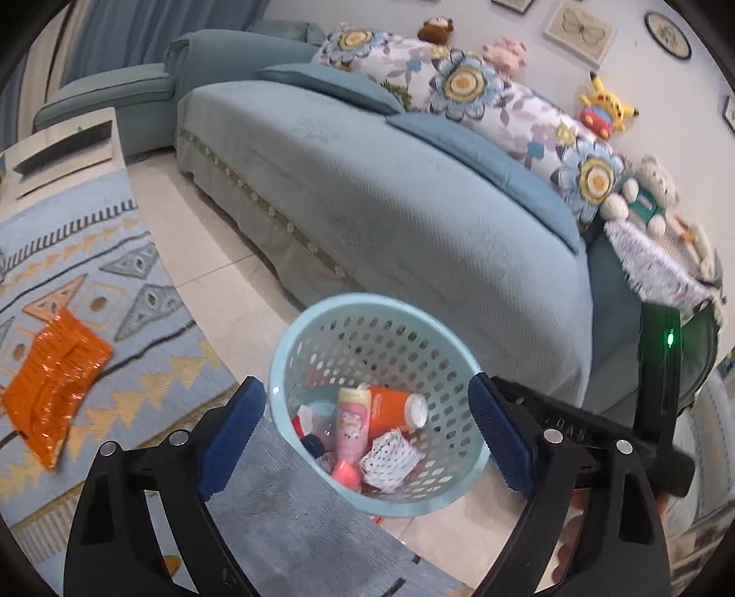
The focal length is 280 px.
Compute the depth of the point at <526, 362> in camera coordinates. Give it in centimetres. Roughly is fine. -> 43 centimetres
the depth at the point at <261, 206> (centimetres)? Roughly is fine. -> 67 centimetres
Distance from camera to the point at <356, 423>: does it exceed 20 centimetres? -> yes
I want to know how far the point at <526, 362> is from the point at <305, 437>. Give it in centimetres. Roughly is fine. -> 39 centimetres
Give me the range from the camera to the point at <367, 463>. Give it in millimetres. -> 339 millimetres
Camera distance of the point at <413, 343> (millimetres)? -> 409 millimetres
